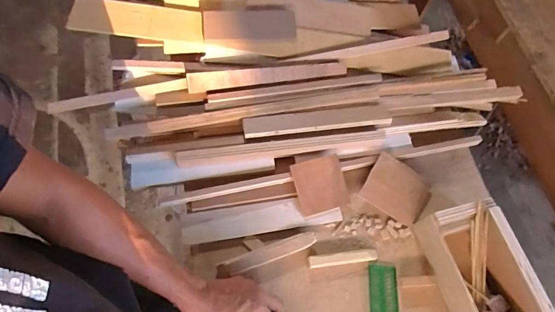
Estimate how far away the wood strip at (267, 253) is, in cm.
57.7
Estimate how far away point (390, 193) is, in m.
0.62
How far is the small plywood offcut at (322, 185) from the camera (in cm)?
61.1
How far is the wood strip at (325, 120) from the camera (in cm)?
63.6
